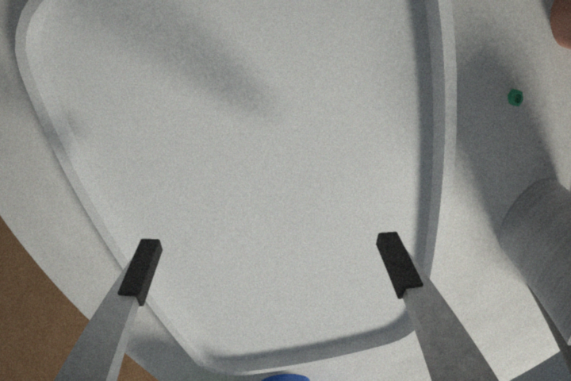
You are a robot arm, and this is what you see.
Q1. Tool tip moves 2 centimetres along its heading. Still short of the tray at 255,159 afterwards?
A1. Yep.

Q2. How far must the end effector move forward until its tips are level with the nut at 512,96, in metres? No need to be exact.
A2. 0.05 metres.

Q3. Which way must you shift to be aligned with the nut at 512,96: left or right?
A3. Right.

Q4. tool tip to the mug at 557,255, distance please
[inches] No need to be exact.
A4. 7 inches.

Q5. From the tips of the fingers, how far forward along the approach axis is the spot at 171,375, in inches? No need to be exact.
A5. 2 inches.

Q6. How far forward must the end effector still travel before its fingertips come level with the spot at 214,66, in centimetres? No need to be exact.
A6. 4 centimetres.

